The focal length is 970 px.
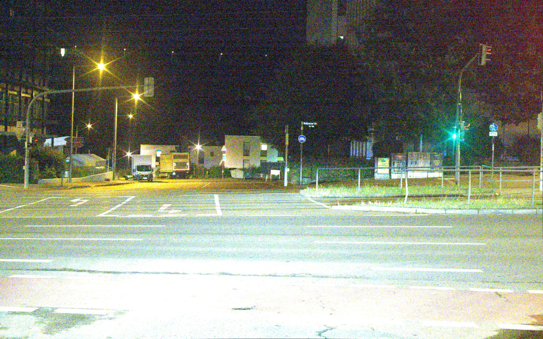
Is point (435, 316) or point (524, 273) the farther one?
point (524, 273)

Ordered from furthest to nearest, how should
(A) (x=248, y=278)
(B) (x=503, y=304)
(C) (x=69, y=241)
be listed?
(C) (x=69, y=241)
(A) (x=248, y=278)
(B) (x=503, y=304)

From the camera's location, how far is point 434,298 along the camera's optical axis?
10879mm

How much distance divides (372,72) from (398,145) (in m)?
6.51

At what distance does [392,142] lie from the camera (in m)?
61.6

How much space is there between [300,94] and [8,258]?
46254mm

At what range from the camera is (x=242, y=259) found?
47.6ft

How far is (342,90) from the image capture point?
57896mm

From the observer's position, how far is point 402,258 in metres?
15.0

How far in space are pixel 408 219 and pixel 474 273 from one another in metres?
8.78

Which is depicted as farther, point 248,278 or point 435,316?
point 248,278

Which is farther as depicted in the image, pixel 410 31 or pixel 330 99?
pixel 330 99

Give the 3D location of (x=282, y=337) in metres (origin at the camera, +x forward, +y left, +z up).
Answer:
(8.37, -0.11, -1.47)

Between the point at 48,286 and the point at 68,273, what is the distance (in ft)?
4.20

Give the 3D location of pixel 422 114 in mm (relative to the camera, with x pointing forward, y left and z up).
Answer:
(51351, -8076, 2717)

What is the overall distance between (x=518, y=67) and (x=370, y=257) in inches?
1582

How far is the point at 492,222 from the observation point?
21.1 meters

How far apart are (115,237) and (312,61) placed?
1655 inches

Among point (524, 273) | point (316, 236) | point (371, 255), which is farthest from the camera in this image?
point (316, 236)

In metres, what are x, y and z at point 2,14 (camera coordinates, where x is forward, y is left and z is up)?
(63.10, 17.42, 9.83)

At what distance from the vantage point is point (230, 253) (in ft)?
50.5

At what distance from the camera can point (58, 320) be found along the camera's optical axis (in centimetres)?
901

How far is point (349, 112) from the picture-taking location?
58.0 metres
